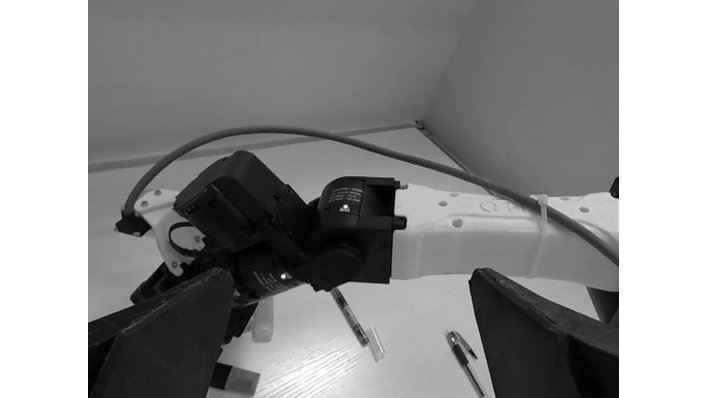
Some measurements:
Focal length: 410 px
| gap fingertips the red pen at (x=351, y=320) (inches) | 16.0 |
